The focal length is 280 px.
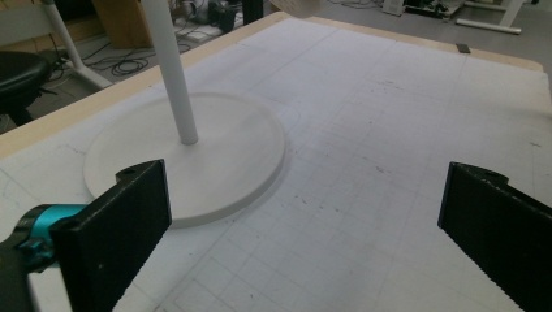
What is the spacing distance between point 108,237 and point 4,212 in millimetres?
276

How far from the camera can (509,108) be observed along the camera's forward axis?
1.267ft

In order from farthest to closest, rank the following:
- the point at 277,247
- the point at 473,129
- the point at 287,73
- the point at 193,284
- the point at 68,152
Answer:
the point at 287,73 → the point at 473,129 → the point at 68,152 → the point at 277,247 → the point at 193,284

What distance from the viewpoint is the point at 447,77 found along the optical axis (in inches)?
17.86

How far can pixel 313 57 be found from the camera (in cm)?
50.1

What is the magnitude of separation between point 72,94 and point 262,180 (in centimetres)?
182.3

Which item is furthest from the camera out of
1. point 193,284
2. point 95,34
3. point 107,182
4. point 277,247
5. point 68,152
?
point 95,34

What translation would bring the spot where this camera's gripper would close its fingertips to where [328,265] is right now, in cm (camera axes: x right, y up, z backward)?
(3.1, -7.7, -10.4)

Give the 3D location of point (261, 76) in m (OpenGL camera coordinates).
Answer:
(-0.024, 0.127, -0.447)

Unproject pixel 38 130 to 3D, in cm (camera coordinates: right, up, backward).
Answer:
(-30.0, 3.2, -35.4)

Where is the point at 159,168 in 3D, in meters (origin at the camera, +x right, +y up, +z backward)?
(-0.039, -0.004, -0.095)

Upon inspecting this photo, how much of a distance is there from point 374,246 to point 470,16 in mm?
3413

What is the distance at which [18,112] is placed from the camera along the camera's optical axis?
0.97 m

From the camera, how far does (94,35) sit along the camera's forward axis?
2.26 metres

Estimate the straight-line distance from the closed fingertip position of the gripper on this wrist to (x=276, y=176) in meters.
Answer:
0.17

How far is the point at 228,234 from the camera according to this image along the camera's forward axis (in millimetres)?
237

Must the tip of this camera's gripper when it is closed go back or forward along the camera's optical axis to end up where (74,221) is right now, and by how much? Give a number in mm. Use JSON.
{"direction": "back", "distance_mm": 54}

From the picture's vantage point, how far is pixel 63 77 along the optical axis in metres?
1.76

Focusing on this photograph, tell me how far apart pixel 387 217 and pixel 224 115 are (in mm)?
217

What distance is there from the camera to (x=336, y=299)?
0.654ft

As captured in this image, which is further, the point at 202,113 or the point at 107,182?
the point at 202,113

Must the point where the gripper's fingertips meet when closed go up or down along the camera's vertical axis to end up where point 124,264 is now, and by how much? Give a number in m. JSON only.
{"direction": "down", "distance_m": 0.020}

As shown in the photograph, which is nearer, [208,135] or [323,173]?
[323,173]

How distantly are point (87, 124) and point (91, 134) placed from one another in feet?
0.09

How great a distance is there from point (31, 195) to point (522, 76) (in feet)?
2.25

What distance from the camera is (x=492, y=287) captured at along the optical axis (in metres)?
0.21

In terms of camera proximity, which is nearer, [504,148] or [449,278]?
[449,278]
